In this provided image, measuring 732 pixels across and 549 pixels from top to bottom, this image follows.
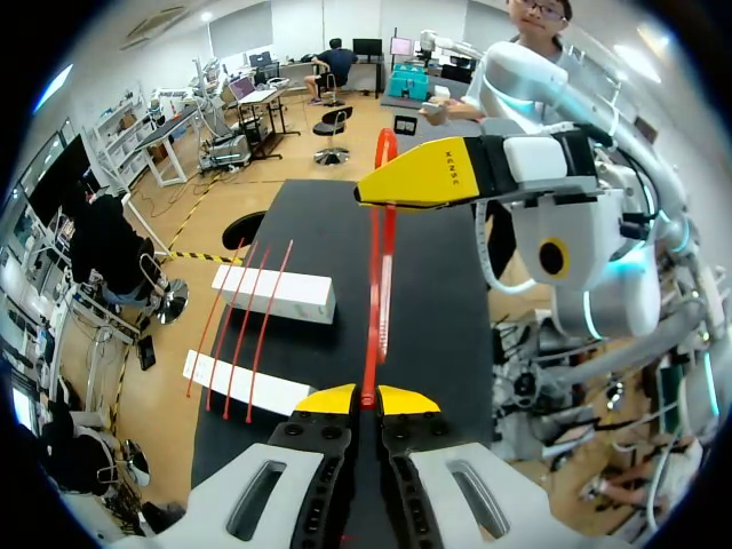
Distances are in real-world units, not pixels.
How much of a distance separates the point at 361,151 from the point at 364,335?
2333mm

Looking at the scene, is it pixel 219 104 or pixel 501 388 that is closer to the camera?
pixel 501 388

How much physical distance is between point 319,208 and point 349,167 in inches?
65.20

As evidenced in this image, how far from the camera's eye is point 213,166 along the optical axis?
211.9cm

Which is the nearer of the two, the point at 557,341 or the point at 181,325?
the point at 557,341

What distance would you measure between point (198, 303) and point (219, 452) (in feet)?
4.438

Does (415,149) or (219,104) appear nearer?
(415,149)

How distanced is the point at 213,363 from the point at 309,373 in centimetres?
21.0

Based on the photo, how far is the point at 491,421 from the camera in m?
0.440

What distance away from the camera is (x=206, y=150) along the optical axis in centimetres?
222.4

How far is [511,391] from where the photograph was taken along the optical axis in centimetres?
104.0

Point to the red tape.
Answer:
(378, 287)

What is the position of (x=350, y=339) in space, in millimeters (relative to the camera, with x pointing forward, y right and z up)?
(539, -47, -127)

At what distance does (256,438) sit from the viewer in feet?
1.333

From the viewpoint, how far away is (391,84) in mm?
1339

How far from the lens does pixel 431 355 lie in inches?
20.69

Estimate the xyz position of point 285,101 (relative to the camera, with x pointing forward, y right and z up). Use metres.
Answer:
(3.340, -1.595, 3.371)

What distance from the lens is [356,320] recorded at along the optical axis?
562mm
